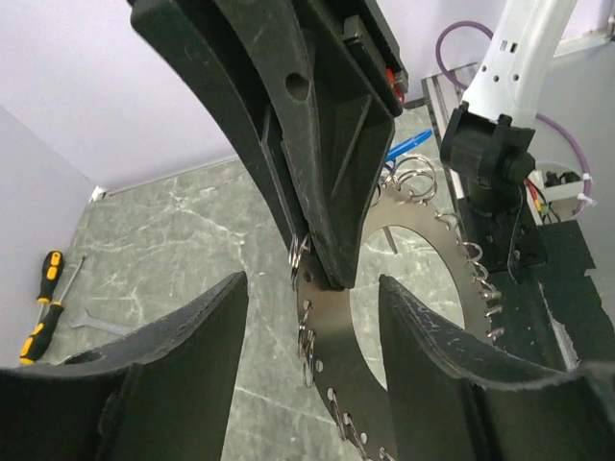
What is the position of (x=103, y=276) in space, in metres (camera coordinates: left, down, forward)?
(0.350, 0.078, 0.729)

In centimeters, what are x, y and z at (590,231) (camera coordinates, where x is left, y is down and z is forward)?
(-32.2, 0.1, 45.1)

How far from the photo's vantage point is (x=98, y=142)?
0.823m

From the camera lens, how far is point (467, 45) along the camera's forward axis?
2.161 feet

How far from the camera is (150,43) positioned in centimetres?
14.3

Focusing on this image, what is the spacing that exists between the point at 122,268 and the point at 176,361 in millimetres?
704

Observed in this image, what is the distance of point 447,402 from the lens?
6.2 centimetres

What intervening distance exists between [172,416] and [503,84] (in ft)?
1.349

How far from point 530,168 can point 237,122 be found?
1.227 ft

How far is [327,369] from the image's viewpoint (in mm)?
158

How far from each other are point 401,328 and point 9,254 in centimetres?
80.7

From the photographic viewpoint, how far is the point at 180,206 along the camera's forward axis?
76.1 cm

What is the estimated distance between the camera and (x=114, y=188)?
91.3cm

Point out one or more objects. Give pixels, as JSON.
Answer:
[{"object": "keyring", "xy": [351, 331]}]

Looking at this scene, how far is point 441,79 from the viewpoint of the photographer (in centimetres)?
68.9

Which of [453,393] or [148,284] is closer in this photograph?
[453,393]

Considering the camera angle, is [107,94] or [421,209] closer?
[421,209]

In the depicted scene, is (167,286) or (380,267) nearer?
(380,267)
